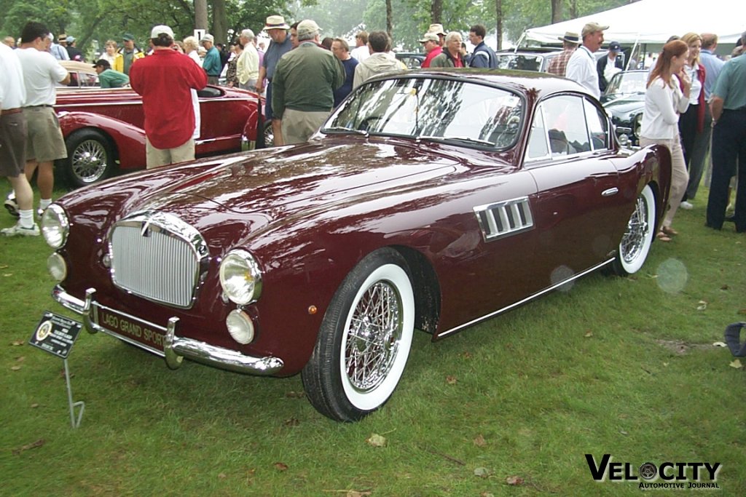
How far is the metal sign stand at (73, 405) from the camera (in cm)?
335.2
